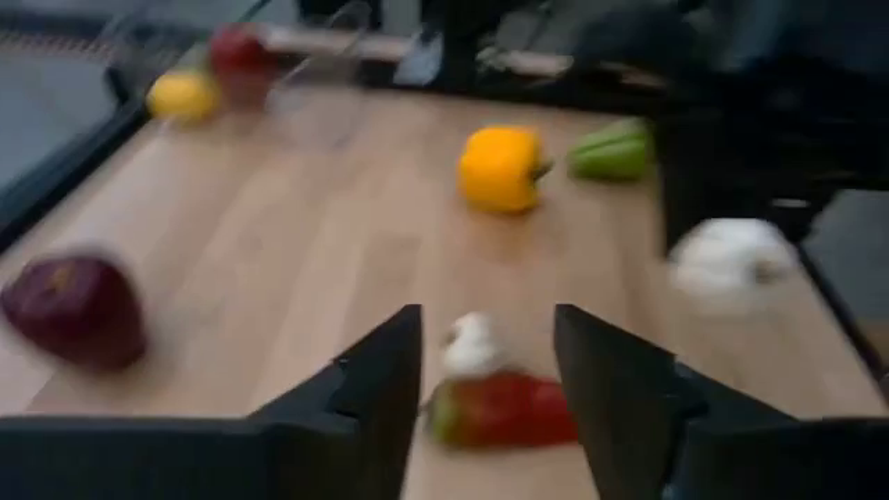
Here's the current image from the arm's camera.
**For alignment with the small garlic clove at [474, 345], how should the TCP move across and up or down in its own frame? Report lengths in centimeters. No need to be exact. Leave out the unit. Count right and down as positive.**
1, 10

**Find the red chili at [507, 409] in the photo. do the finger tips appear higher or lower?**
higher

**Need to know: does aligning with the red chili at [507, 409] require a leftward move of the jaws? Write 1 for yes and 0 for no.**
0

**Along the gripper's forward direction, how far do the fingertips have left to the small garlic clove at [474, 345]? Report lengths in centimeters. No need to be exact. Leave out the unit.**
17

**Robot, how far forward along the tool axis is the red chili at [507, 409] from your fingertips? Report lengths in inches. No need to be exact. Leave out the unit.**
5

